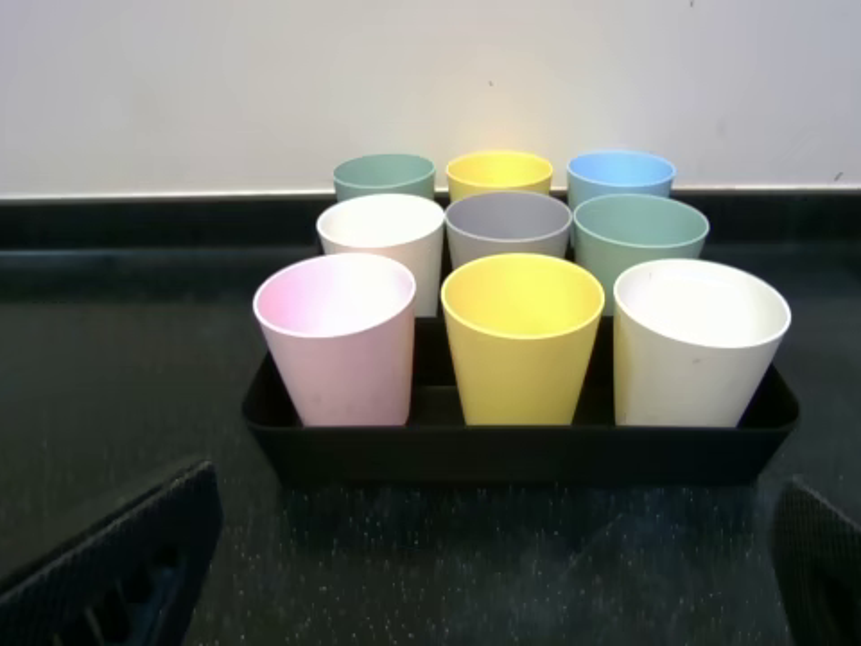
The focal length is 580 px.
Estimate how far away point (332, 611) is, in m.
0.232
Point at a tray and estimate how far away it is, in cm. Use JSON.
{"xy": [513, 454], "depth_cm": 26.9}
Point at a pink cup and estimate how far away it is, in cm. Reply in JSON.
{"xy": [338, 336], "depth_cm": 23.7}
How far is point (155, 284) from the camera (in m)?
0.465
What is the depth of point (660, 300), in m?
0.289
